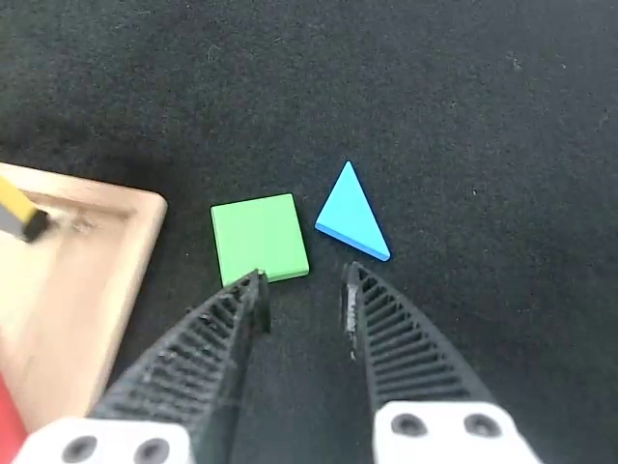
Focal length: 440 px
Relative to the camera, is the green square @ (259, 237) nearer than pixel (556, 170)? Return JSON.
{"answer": true}

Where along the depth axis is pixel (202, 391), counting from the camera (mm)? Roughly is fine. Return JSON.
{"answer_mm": 87}

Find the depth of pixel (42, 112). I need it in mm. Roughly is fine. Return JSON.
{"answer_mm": 209}

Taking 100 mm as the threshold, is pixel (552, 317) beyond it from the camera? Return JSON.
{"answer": true}

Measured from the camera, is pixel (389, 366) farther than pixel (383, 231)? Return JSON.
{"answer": false}

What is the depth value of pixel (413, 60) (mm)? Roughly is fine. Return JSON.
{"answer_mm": 235}

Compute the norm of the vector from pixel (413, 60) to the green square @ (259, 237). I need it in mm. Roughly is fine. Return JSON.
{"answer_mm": 132}

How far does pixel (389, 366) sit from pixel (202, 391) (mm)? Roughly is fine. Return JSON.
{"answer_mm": 40}

